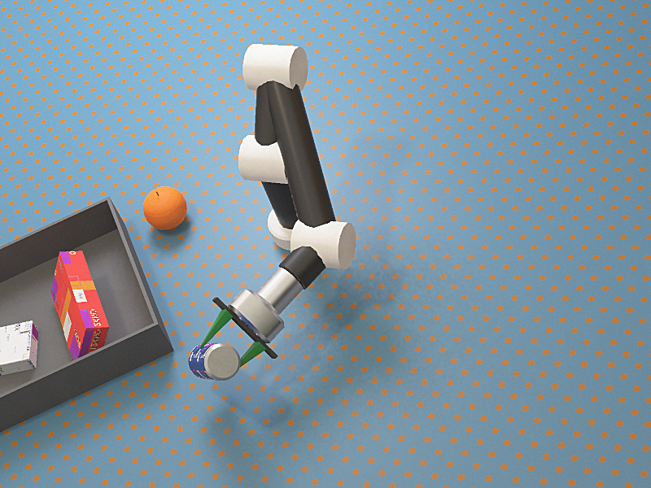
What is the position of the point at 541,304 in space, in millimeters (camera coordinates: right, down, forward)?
(322, 90, 2245)

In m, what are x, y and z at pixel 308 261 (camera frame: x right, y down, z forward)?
(-0.026, 0.026, 2.228)

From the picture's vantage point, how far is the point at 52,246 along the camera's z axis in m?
2.531

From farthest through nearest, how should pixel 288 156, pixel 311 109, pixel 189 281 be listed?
pixel 311 109, pixel 189 281, pixel 288 156

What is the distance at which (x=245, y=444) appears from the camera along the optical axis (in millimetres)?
2224

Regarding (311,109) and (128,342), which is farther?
(311,109)

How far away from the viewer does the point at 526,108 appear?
2495 millimetres

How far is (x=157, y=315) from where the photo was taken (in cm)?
236.6

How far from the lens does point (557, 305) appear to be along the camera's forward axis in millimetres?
2237

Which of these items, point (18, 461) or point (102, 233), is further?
point (102, 233)

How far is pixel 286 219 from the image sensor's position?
2.394 m

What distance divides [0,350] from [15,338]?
0.030 metres

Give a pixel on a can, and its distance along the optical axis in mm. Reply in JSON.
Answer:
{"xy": [215, 361], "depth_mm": 2141}

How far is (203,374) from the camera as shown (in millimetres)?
2187

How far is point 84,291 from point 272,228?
0.315 metres

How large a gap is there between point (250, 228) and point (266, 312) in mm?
303

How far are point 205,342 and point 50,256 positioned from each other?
0.464 m

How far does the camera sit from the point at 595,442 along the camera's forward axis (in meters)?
2.081
